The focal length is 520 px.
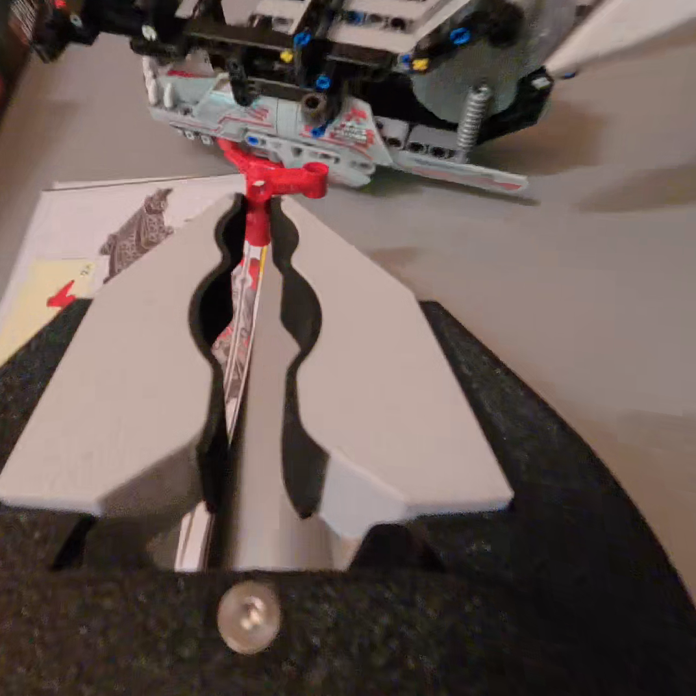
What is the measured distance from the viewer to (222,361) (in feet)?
0.669

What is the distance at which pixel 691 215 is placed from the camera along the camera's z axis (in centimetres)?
20.6

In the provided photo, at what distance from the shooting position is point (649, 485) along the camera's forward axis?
180 mm

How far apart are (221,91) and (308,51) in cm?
4.6

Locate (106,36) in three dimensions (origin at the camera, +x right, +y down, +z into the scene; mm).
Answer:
(-156, -201, 287)

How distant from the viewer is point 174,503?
0.237 ft

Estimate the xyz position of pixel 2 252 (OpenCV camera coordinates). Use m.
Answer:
(-0.178, -0.048, 0.238)

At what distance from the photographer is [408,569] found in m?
0.064

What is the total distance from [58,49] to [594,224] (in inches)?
8.34

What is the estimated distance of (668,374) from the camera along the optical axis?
19.0 cm

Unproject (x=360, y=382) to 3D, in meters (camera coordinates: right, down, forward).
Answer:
(0.001, 0.004, 0.084)

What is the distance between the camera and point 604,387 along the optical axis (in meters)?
0.190

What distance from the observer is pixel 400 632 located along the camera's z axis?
0.056 m

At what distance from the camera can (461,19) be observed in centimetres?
14.0

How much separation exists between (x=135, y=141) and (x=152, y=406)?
0.231m
